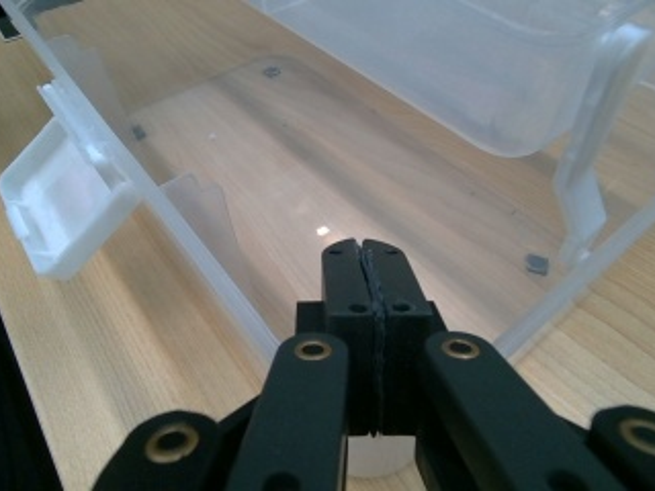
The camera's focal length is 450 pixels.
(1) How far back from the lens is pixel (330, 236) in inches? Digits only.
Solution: 10.0
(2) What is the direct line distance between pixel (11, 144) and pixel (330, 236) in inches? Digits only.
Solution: 9.8
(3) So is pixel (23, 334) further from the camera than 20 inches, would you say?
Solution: No.
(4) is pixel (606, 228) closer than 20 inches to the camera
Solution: Yes.
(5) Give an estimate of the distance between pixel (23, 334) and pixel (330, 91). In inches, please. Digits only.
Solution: 10.1
